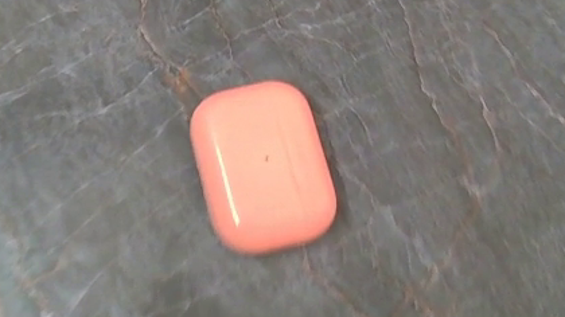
Query: The salmon-pink charging case located at x=256, y=140 width (centimetres)? Digits only.
Result: 4.4
Query: the depth at the salmon-pink charging case located at x=256, y=140 (centimetres)? Digits only.
Result: 18.3
